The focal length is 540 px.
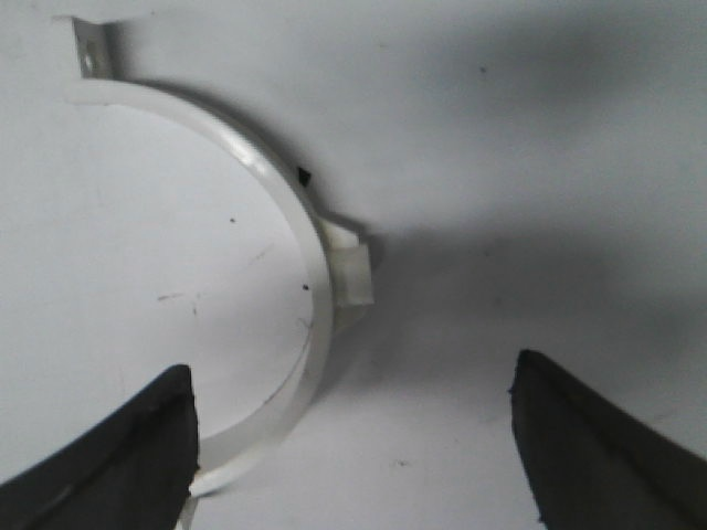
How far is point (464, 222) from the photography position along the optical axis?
0.173 m

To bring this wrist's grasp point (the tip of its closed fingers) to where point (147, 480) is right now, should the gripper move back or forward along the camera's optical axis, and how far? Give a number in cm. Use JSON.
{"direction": "back", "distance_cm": 2.8}

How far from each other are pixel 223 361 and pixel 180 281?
3.0 cm

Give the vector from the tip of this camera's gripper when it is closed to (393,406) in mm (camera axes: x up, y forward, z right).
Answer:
(-21, 69, 12)

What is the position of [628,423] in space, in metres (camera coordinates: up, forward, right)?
(-0.026, 0.085, 0.043)

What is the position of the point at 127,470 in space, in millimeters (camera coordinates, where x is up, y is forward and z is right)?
(-33, 82, -33)

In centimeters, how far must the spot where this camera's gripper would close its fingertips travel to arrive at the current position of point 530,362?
3.5

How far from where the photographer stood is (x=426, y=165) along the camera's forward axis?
0.169 m

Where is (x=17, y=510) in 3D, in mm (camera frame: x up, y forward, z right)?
(-31, 66, -40)

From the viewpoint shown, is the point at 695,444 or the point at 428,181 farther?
the point at 695,444

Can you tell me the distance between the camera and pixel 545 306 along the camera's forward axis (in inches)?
7.08

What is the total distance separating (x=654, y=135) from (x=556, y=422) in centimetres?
11.5

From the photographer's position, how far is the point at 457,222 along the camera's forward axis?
0.173m

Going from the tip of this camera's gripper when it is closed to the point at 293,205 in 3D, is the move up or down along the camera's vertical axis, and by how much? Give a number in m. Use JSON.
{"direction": "up", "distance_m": 0.045}

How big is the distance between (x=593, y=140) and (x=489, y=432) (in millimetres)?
102

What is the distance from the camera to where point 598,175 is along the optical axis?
0.171m

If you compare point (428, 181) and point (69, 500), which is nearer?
point (69, 500)

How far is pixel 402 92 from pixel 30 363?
0.148m

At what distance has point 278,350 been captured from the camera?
18.1cm

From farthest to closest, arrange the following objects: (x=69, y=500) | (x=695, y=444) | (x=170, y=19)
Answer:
(x=695, y=444) → (x=170, y=19) → (x=69, y=500)

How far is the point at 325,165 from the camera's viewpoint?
16.8 centimetres

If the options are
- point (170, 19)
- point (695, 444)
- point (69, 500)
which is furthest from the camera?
point (695, 444)

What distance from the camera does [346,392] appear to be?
184mm

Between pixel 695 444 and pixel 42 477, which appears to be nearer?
pixel 42 477

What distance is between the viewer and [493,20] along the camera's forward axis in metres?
0.161

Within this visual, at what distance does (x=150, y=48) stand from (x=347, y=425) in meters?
0.135

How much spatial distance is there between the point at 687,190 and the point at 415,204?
0.086m
